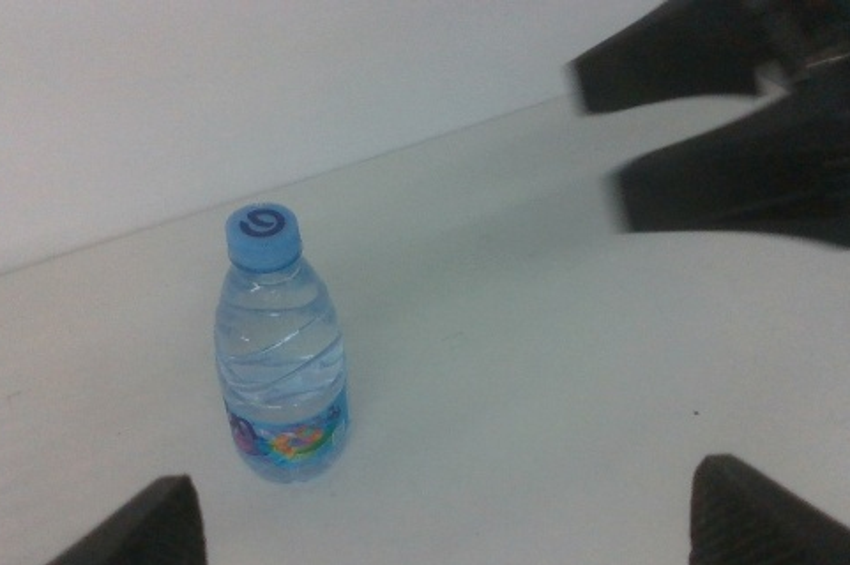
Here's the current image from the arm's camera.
the bottle located at (283, 346) breadth: 62 mm
the bottle located at (283, 346) depth value: 379 mm
